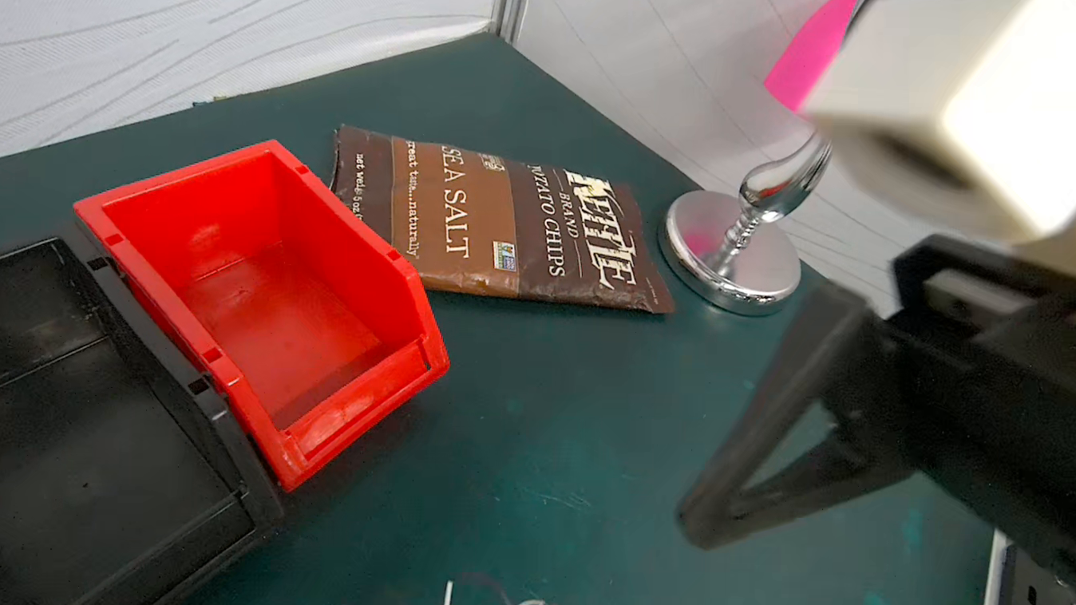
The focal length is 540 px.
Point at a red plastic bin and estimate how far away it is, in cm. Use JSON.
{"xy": [277, 290], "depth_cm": 37.4}
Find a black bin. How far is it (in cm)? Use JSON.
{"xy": [33, 472], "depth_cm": 27.4}
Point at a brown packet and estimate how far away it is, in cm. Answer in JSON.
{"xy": [512, 230], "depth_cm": 44.4}
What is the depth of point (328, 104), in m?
0.524
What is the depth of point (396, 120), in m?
0.540
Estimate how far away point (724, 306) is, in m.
0.500
